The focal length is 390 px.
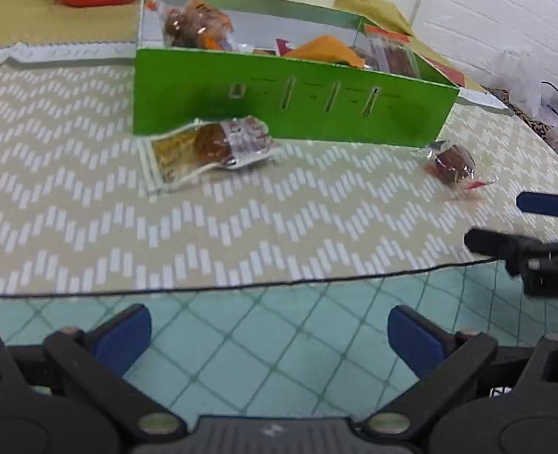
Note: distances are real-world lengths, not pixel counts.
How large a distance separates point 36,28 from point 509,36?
1.138 m

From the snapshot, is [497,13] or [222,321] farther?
[497,13]

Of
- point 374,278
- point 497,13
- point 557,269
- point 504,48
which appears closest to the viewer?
point 557,269

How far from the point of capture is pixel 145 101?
0.250m

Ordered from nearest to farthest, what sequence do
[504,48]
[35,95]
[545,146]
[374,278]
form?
[374,278] → [35,95] → [545,146] → [504,48]

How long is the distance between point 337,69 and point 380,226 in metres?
0.118

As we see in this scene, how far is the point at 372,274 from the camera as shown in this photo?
8.90 inches

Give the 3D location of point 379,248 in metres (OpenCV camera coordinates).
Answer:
(0.064, 0.014, 0.243)

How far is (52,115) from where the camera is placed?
26.5 cm

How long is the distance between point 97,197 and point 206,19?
0.143 m

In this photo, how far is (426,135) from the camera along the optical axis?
346 mm

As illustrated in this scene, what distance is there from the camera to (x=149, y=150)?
0.256 metres

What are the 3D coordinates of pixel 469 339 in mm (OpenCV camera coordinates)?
(50, 30, 91)

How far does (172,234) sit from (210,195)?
41 millimetres

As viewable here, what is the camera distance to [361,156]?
12.42 inches

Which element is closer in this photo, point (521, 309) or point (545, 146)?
point (521, 309)

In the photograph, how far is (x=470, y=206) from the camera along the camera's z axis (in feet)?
1.008

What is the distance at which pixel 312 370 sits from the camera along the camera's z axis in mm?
174

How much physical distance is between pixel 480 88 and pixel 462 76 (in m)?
0.043

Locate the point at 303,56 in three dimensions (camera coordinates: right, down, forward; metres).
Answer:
(0.019, -0.134, 0.287)

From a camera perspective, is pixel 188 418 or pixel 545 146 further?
pixel 545 146

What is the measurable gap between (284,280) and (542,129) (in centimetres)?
95.1

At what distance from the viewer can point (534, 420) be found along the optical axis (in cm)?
5.4
